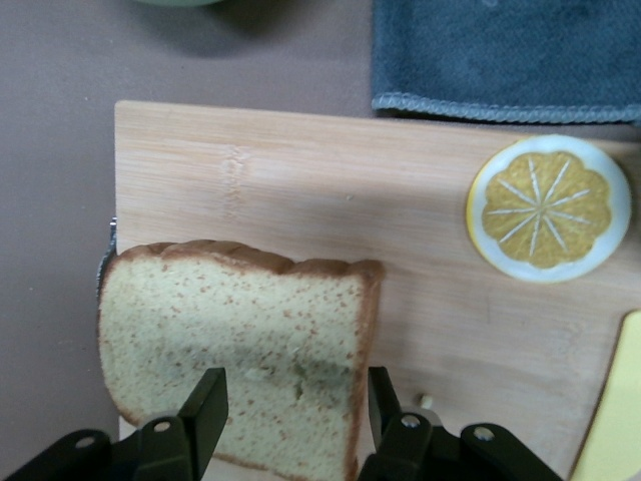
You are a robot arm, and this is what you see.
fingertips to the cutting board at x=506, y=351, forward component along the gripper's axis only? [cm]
0.6 cm

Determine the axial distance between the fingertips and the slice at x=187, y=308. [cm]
2.8 cm

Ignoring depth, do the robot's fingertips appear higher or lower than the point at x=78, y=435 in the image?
higher

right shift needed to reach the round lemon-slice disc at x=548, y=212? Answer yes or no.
yes

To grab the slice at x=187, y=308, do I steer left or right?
left

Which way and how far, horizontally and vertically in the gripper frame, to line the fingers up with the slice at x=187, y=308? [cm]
left 5.4 cm / up 2.5 cm

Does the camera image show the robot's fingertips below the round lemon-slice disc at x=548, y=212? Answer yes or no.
yes

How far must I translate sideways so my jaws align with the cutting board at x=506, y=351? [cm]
right 9.2 cm

